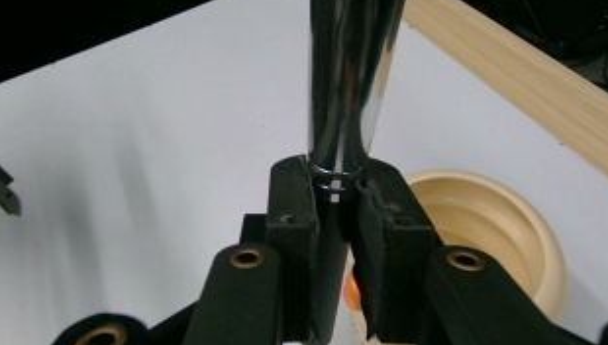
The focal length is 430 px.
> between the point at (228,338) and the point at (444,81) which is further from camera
point at (444,81)
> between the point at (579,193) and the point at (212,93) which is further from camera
point at (212,93)
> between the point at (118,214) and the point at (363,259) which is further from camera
point at (118,214)
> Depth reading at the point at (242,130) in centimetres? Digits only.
40.2
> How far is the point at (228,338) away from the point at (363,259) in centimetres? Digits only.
4.0
